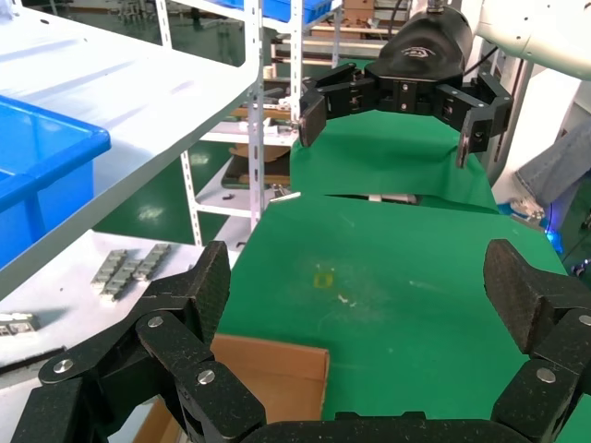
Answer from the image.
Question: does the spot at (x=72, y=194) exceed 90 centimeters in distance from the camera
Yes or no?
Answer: No.

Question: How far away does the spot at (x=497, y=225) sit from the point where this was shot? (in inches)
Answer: It's 33.7 inches away.

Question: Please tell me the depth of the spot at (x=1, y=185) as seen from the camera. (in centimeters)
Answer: Somewhere near 27.7 centimeters.

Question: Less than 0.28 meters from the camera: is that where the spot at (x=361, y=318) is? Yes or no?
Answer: No.

